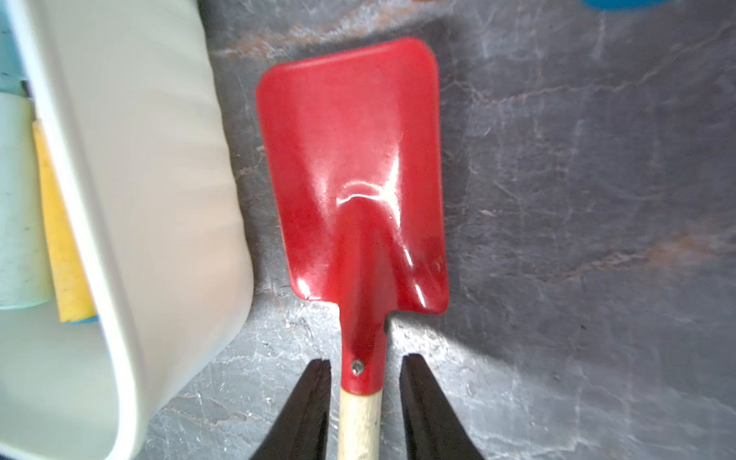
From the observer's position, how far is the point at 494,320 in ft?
0.344

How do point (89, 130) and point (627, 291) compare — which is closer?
point (89, 130)

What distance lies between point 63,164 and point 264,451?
0.260 ft

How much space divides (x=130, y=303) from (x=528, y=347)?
129 mm

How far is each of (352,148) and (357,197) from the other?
16 mm

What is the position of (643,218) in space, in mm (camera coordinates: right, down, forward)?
(86, -3, 86)

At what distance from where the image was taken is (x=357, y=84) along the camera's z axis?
9.0 centimetres

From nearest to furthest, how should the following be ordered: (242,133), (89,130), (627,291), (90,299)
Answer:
(89,130)
(627,291)
(242,133)
(90,299)

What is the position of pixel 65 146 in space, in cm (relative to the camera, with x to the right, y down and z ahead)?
(-7.2, -1.9, 6.5)

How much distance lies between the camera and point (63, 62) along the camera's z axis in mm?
65

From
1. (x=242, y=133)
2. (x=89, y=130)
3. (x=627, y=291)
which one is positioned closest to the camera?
(x=89, y=130)

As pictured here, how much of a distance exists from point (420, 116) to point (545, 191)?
1.92 inches

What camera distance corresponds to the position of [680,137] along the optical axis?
8.0cm

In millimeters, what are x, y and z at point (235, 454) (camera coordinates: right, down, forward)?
(-81, 128, 168)

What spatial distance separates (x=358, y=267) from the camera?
10.1 cm

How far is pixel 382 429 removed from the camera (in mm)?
130

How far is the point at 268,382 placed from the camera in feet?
0.486

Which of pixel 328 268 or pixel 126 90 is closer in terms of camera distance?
pixel 126 90

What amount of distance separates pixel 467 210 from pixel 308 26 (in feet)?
0.297

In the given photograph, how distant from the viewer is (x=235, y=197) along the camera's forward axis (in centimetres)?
12.3

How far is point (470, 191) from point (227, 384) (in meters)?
0.163

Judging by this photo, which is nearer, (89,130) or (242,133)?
(89,130)

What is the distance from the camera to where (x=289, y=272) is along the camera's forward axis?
0.392 feet
